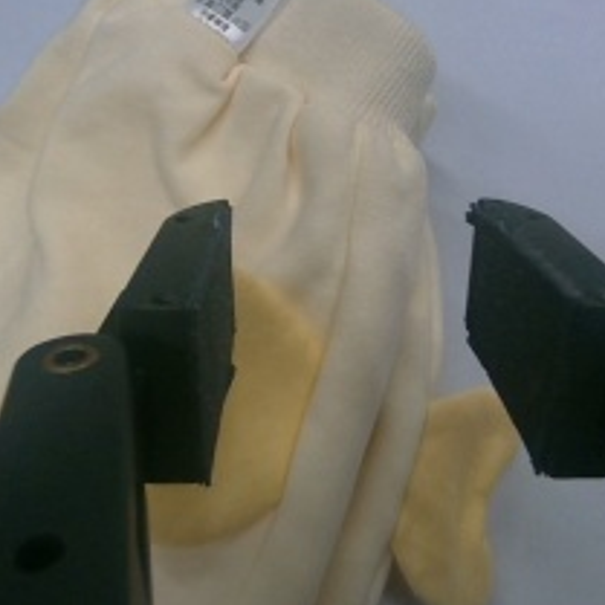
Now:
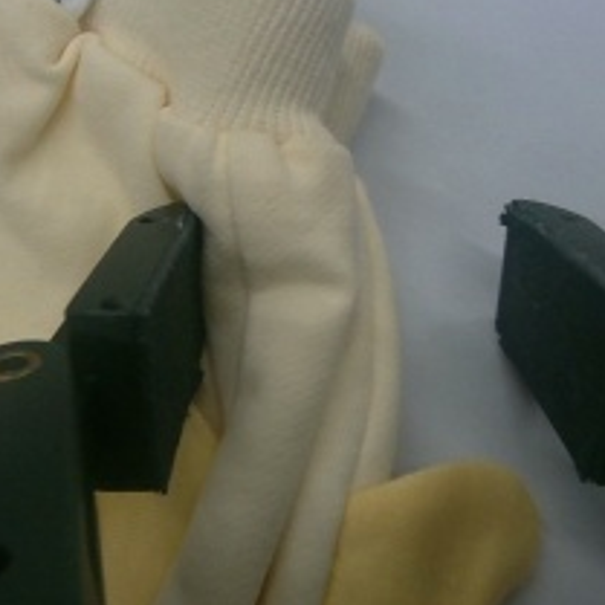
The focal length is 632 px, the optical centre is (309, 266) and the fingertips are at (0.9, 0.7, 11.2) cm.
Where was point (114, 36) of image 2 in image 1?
[267, 66]
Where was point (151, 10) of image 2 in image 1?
[298, 49]
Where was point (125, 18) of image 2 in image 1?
[277, 54]
